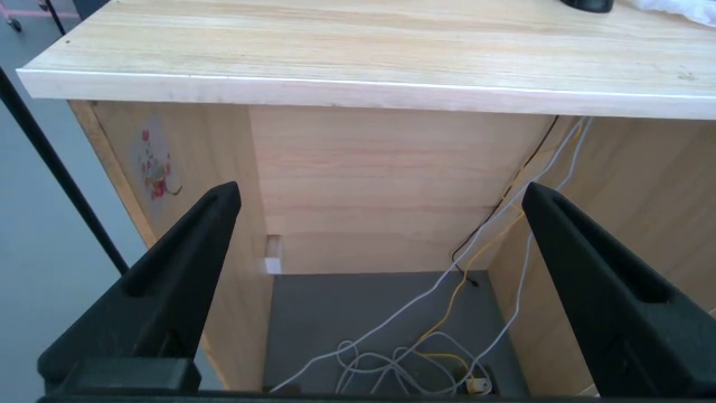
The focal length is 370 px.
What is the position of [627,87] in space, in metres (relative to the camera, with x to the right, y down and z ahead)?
(0.209, -0.094, 0.283)

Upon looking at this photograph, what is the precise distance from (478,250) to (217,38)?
1.015 meters

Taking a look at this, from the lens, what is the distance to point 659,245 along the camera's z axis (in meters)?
0.642

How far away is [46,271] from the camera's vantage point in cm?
124.4

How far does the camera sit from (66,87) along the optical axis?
9.79 inches

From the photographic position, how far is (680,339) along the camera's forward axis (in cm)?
7.4

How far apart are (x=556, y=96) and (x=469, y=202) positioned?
0.736 metres

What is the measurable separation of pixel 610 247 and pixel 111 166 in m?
0.382

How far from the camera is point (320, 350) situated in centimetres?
101.8

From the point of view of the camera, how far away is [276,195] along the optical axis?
2.963 feet

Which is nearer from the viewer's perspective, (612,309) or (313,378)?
(612,309)

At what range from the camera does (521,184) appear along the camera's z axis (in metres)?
0.950

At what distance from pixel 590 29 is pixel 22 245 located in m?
1.706

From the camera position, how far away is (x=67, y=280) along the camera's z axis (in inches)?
48.37

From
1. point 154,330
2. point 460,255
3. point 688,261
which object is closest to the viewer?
point 154,330

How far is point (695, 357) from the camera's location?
0.230 feet

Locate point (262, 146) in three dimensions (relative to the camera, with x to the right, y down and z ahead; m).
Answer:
(-0.200, -0.137, 0.795)

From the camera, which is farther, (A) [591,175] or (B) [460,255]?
(B) [460,255]

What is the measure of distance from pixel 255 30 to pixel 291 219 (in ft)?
2.283

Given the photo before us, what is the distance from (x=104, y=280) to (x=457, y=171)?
1.179 metres

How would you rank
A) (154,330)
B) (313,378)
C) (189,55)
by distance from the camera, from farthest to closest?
(313,378)
(189,55)
(154,330)

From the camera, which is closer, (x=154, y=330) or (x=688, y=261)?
(x=154, y=330)

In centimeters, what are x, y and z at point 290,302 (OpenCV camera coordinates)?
(-19.2, 27.4, 109.3)
